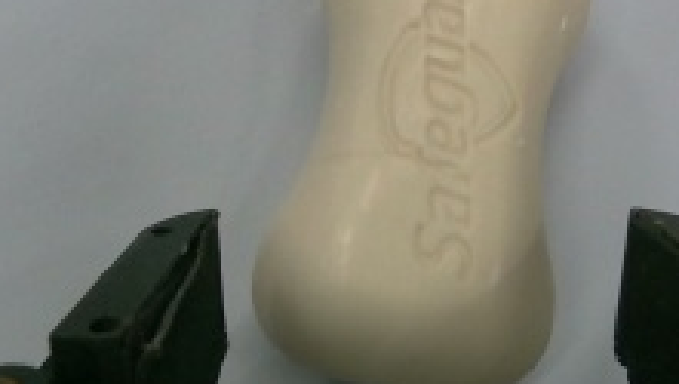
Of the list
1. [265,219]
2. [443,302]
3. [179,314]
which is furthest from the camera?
[265,219]

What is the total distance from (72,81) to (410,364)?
0.09 m

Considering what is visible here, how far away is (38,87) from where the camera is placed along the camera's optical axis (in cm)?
13.5

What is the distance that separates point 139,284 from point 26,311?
0.205 ft

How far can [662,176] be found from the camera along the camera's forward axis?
132 mm

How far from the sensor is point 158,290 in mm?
75

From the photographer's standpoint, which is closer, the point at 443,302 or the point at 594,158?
the point at 443,302

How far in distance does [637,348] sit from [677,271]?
1.4 cm

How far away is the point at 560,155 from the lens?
13.3 cm

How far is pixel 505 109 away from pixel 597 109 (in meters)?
0.04

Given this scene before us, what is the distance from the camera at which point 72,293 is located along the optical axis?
0.13 m

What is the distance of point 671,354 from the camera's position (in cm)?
8.1

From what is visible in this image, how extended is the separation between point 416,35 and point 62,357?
0.07 m

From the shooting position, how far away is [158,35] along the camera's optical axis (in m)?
0.14

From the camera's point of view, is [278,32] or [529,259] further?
[278,32]

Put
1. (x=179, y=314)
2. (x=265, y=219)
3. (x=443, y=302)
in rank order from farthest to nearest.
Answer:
(x=265, y=219) > (x=443, y=302) > (x=179, y=314)

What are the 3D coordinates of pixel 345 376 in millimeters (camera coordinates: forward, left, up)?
(105, -1, -29)

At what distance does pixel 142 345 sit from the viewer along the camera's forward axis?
2.75 inches

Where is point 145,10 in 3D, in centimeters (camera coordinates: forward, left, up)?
(13.9, 3.9, 3.7)

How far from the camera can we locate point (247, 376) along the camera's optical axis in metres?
0.12

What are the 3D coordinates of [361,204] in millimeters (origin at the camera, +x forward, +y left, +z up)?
(103, -3, -2)

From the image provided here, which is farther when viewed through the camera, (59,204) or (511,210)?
(59,204)
